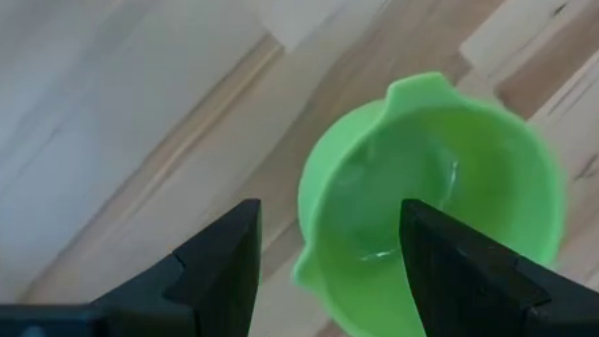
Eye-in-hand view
Find the depth of the point at x=254, y=270. Answer in meters. Reply in plain English.

Its depth is about 0.096 metres.

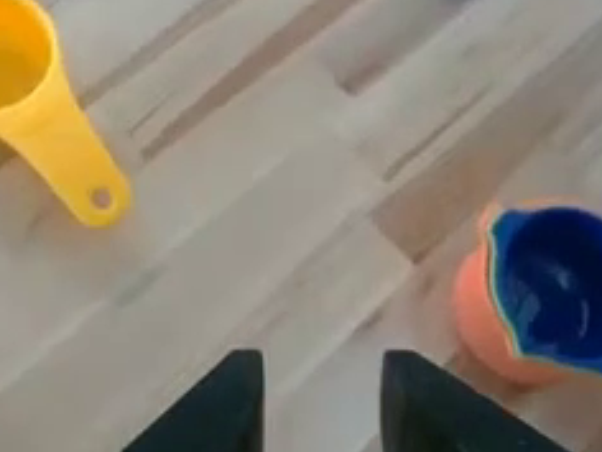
Find the depth of the point at x=343, y=254. Answer in meters. Reply in plain English.

Its depth is about 0.435 metres.

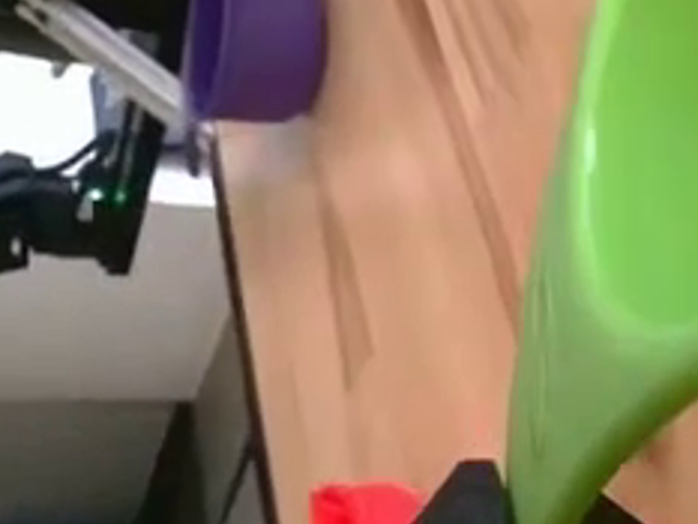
Find the depth of the point at x=612, y=369. Answer in meters. Reply in plain English.

Its depth is about 0.078 metres.

